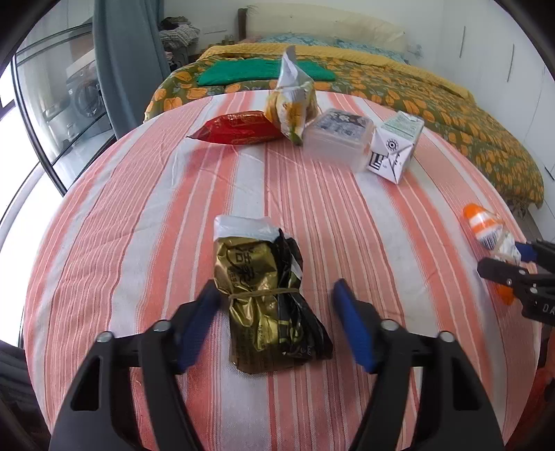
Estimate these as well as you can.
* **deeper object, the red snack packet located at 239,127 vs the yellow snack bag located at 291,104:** The red snack packet.
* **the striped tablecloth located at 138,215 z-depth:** 157 millimetres.
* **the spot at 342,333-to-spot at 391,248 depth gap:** 34 millimetres.
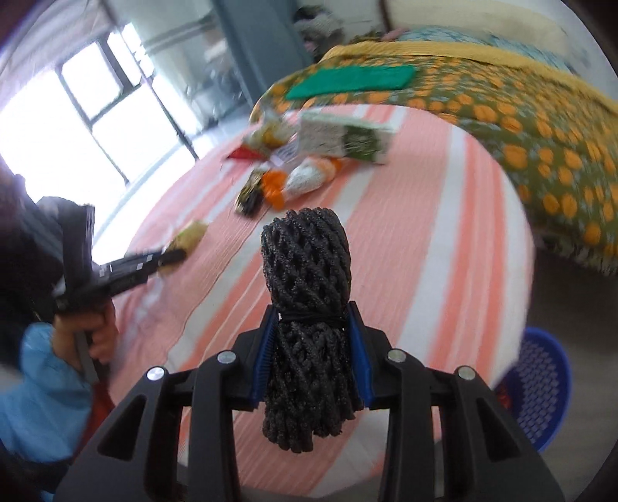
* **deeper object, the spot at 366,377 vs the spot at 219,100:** The spot at 219,100.
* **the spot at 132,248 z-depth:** 377 millimetres.
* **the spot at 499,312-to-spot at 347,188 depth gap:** 135 millimetres.
